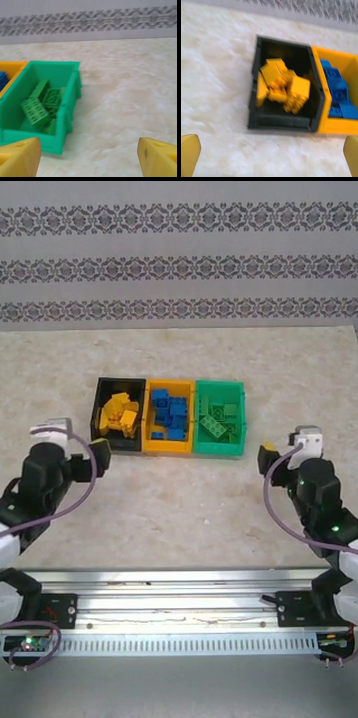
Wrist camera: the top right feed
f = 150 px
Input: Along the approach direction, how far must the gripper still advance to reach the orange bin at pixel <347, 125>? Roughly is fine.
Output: 5 in.
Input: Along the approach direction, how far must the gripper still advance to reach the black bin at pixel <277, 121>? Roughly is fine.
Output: 5 in.
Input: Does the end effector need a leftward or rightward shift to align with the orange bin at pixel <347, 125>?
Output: Right.
